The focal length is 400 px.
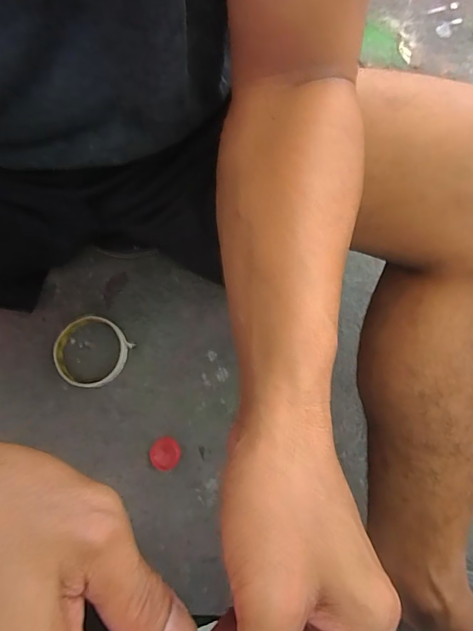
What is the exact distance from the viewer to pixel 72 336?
49.3 centimetres

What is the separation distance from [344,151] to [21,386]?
44.1cm

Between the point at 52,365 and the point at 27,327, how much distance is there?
0.200ft

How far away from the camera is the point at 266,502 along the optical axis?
0.153 m

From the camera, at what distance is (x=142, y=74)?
25.1 cm

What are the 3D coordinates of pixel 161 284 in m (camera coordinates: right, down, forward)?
(-0.097, -0.040, 0.513)

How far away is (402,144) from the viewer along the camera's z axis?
0.870 feet

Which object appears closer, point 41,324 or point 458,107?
point 458,107

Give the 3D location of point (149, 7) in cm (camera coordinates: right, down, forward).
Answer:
(-4.6, -16.4, 20.9)

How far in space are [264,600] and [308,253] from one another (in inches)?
5.79

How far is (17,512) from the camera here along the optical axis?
13.2cm

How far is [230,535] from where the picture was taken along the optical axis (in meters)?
0.156

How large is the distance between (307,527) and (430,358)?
0.192m

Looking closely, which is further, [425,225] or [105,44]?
[425,225]

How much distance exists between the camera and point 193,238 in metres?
0.400

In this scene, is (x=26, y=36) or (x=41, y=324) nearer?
(x=26, y=36)

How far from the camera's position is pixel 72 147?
301 millimetres

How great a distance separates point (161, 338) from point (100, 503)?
0.354 meters

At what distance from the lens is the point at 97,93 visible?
26.8 cm

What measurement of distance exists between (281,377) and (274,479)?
4.4 cm

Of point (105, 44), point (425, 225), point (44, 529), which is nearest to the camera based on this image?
point (44, 529)

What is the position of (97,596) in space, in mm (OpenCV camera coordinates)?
(-49, 99, 143)

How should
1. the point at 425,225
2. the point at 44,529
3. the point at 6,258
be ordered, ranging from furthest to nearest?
the point at 6,258 > the point at 425,225 > the point at 44,529
